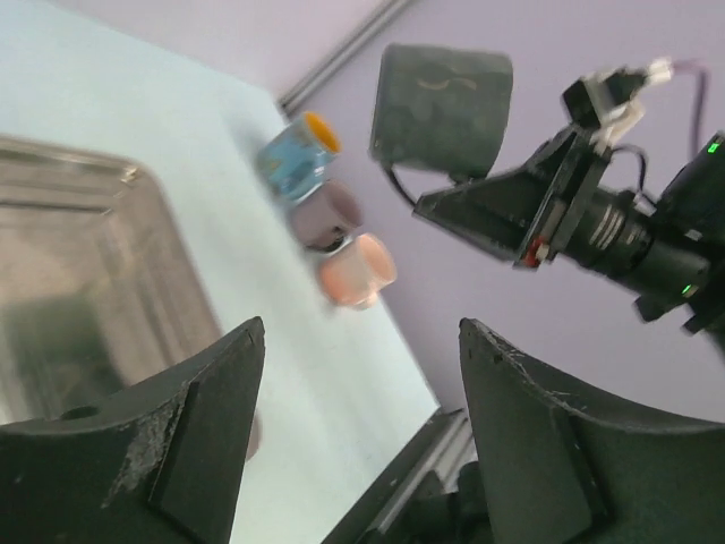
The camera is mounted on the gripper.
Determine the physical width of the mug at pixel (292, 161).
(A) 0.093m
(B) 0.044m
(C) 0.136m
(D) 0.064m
C
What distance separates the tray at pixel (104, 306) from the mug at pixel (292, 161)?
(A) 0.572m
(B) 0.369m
B
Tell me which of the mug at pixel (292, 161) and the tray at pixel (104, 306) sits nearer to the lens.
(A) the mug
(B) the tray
B
